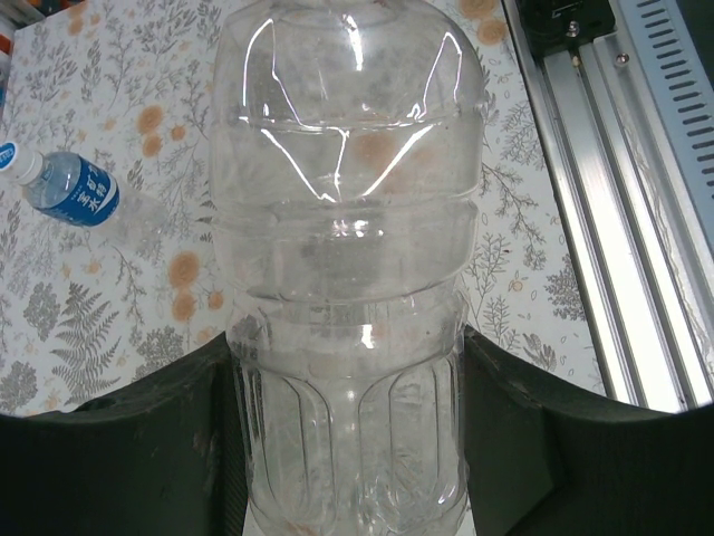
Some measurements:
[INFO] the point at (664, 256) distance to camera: 0.328 meters
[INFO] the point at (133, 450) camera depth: 0.065 meters
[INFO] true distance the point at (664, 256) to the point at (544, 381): 0.311 meters
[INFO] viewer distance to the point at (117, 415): 0.067 meters
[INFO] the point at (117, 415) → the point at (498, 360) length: 0.078 meters
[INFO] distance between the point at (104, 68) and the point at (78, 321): 0.354 meters
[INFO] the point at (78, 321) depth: 0.497 meters
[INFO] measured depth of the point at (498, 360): 0.101 meters
